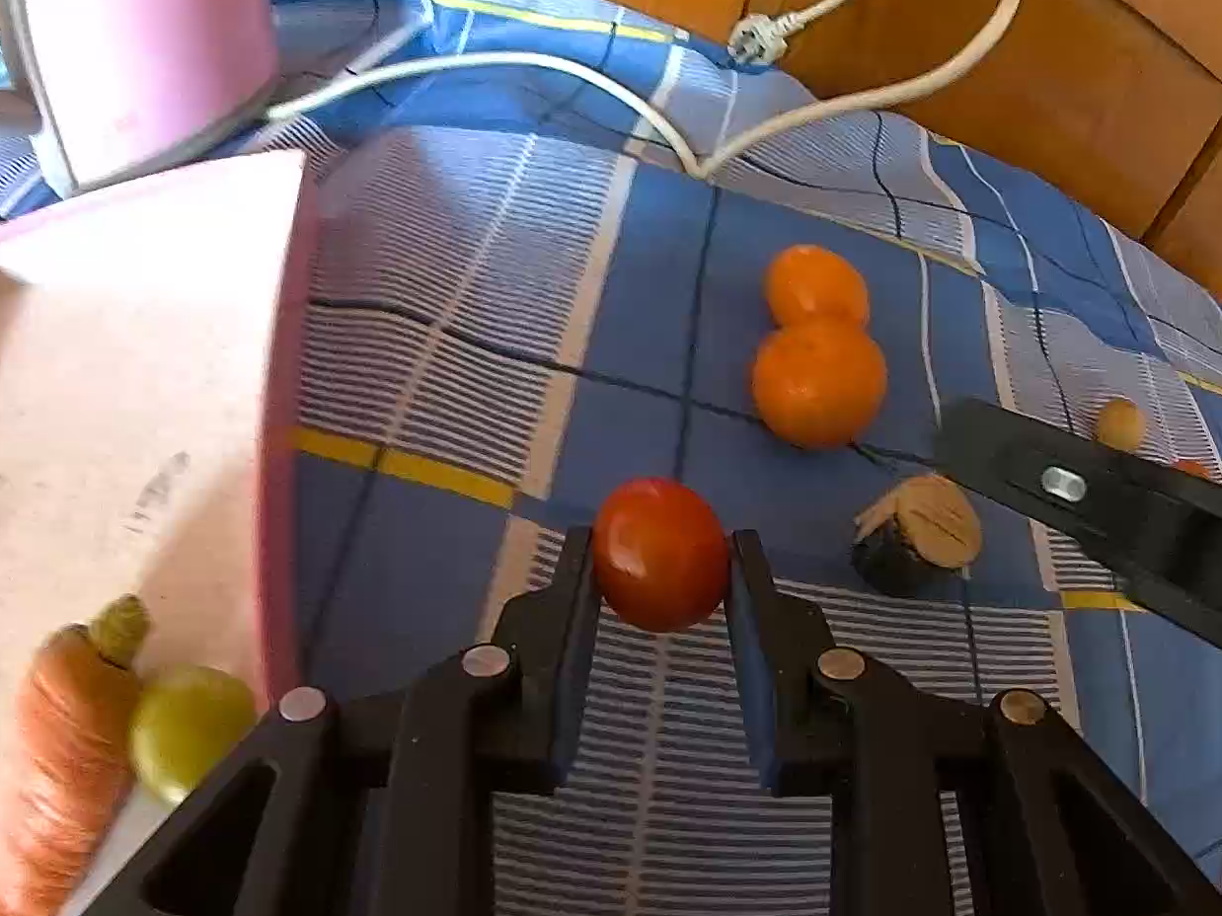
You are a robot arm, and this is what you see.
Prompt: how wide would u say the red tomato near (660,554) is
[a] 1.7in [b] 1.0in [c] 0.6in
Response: b

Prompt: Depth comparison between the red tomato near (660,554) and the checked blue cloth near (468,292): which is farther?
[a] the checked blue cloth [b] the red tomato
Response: a

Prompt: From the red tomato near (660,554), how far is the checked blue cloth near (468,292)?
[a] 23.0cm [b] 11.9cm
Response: b

